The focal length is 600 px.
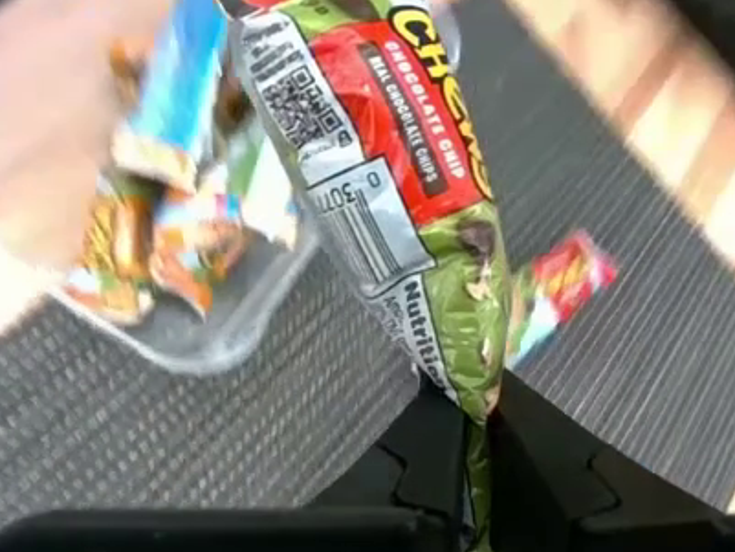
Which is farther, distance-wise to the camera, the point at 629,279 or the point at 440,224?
the point at 629,279

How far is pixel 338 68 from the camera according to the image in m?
0.085

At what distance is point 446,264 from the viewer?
0.088 meters

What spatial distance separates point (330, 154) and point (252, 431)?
21.5cm

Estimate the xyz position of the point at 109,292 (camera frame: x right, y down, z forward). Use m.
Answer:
(-0.104, 0.007, 0.251)

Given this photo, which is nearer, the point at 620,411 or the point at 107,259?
the point at 107,259

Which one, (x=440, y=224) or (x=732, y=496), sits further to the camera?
(x=732, y=496)

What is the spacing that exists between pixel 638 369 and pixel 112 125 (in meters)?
0.330

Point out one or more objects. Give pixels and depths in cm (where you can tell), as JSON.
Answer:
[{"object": "wrapper", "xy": [471, 483]}, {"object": "red-and-green Chewy granola bar", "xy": [400, 162], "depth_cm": 8.5}]

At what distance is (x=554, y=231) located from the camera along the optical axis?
370mm

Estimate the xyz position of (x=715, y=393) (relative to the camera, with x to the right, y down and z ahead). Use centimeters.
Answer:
(23.9, 8.0, 38.3)

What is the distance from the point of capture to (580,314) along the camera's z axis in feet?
1.184

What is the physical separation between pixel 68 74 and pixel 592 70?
13.25 inches

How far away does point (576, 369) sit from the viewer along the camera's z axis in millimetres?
349

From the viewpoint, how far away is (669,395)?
14.51 inches

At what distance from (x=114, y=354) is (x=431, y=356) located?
0.211 metres

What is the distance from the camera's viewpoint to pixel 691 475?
14.07 inches

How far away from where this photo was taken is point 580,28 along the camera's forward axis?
43.3 centimetres
